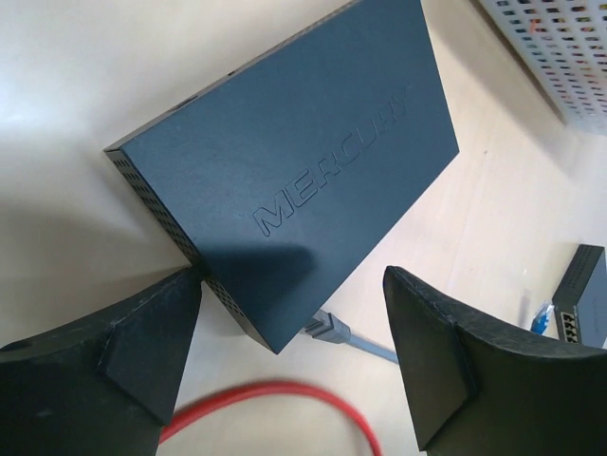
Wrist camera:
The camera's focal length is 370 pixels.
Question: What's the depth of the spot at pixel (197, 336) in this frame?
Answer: It's 6.1 inches away.

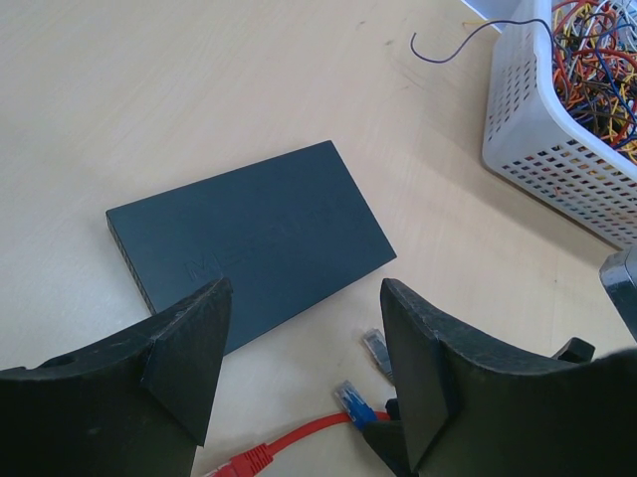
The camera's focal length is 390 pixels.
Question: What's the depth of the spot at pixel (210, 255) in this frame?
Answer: It's 8.7 inches away.

